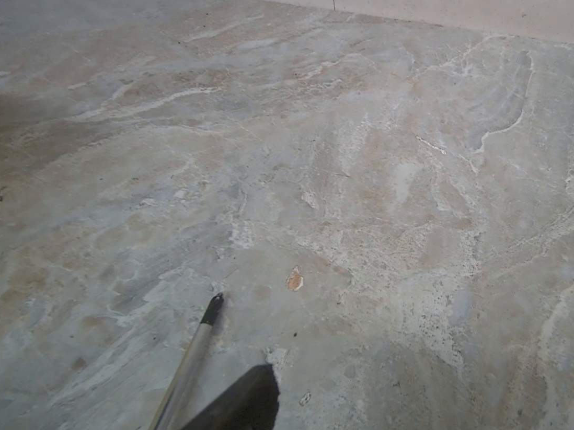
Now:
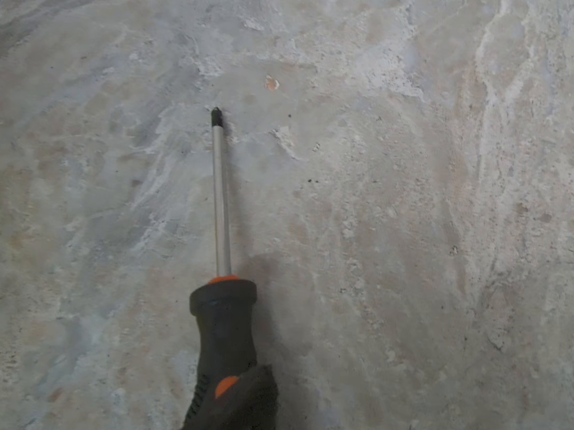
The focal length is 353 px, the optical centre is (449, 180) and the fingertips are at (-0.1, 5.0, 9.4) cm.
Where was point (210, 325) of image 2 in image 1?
out of view
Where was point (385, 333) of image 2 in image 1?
out of view
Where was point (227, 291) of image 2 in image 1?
out of view
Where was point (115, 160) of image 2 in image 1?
[80, 319]
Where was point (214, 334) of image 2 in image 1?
out of view
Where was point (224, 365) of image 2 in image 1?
out of view
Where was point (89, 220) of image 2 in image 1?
out of view
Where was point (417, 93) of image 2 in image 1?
[456, 361]
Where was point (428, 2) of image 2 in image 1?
[501, 236]
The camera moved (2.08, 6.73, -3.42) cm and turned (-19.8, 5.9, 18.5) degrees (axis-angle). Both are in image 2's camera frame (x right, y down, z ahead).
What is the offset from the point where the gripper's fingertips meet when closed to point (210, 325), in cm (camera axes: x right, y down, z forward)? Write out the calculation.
Same point in image 1: out of view, so can't triangulate
Depth ≈ 14.2 cm
Right of the camera ≈ -9.6 cm
Down from the camera ≈ 5.4 cm
Offset = (right, down, depth) − fingertips = (-9.6, 5.4, 14.2) − (-0.1, 5.0, 9.4) = (-9.5, 0.4, 4.8) cm
Between the fingers? no
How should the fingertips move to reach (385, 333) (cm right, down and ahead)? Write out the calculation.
Same point in image 1: out of view, so can't triangulate
Depth ≈ 16.2 cm
Right of the camera ≈ -2.9 cm
Down from the camera ≈ 6.5 cm
Offset = (right, down, depth) − fingertips = (-2.9, 6.5, 16.2) − (-0.1, 5.0, 9.4) = (-2.8, 1.5, 6.8) cm
Between the fingers? no
